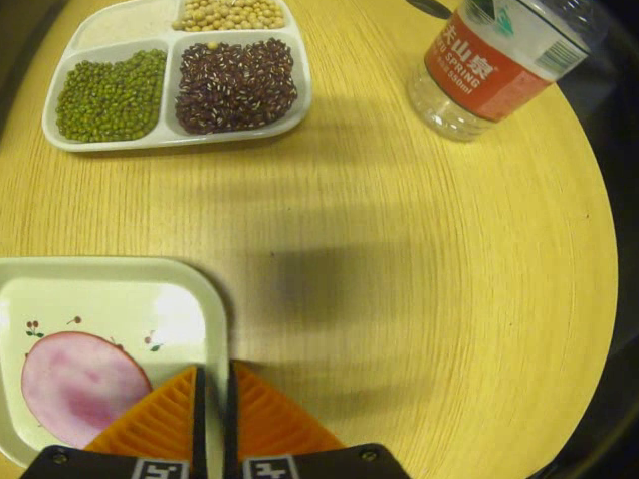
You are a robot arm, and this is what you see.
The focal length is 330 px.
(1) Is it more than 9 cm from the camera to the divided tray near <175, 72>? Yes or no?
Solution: Yes
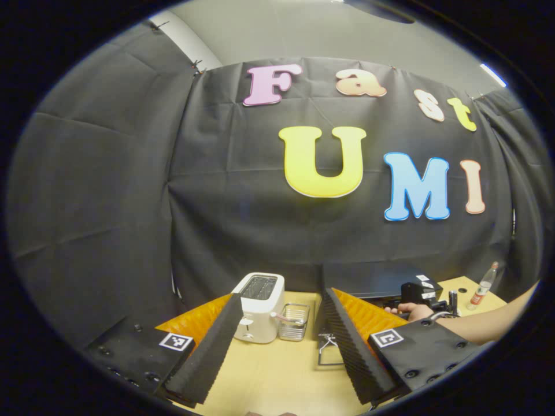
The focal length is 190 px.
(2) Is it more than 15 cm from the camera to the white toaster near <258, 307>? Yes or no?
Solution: Yes
